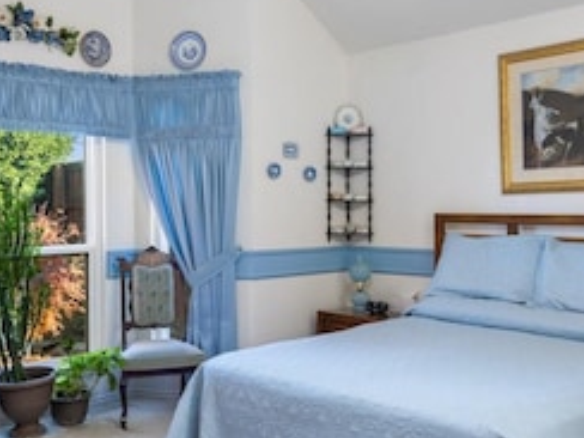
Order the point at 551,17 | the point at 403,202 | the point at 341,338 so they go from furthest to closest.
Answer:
the point at 403,202 > the point at 551,17 > the point at 341,338

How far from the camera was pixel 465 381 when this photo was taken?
9.21 ft

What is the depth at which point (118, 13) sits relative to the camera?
5.04 meters

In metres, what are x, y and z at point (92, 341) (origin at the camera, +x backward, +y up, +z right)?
(-4.98, -0.86, -1.42)

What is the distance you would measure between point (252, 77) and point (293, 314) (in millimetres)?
1698

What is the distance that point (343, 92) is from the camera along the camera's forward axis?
5.45 m

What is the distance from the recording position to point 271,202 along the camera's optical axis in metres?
4.94

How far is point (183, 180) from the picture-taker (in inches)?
193

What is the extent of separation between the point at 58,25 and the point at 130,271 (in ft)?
5.70

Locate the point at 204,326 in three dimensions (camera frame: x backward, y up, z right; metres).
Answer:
(-4.82, -0.73, -0.60)

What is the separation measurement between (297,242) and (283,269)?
0.24m

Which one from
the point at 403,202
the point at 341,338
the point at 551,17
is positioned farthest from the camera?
the point at 403,202

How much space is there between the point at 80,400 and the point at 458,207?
9.10ft

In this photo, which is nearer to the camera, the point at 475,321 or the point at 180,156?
the point at 475,321

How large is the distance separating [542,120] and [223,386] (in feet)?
8.59

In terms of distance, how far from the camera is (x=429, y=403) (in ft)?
8.35

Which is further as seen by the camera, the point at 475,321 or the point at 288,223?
the point at 288,223

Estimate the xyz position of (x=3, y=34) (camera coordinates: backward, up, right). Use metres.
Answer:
(-4.43, 1.17, -1.83)

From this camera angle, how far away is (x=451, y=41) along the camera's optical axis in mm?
4839

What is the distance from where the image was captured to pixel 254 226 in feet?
15.8

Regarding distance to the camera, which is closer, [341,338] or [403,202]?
[341,338]

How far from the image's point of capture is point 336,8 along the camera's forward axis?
5041 millimetres

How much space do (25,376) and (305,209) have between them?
2.20 meters
